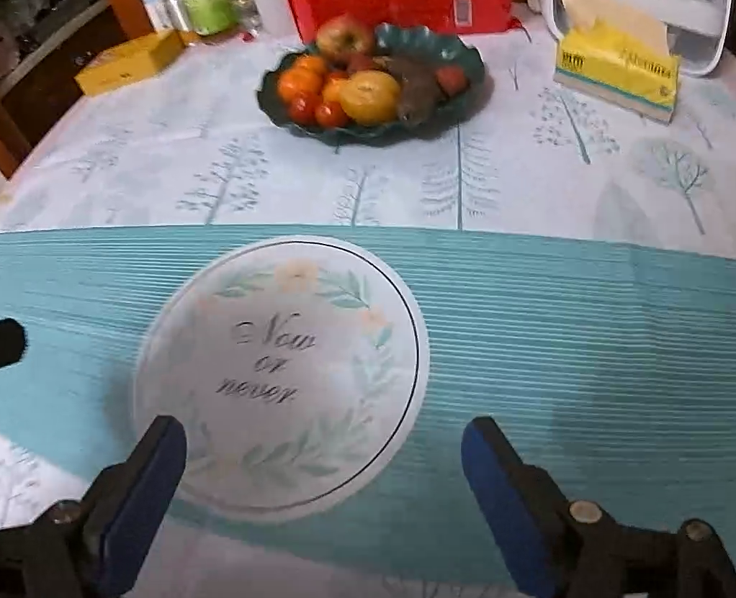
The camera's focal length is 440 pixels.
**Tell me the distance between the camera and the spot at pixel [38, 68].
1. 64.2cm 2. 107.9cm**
2

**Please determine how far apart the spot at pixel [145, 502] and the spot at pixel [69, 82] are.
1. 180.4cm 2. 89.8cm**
1

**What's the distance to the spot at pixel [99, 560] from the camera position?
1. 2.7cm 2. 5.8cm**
2

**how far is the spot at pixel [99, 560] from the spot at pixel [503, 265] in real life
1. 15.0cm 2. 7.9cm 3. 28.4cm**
3

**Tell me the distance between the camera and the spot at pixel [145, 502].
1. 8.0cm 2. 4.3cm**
1

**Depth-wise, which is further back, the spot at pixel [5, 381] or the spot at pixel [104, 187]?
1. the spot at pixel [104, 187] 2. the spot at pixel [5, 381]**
1

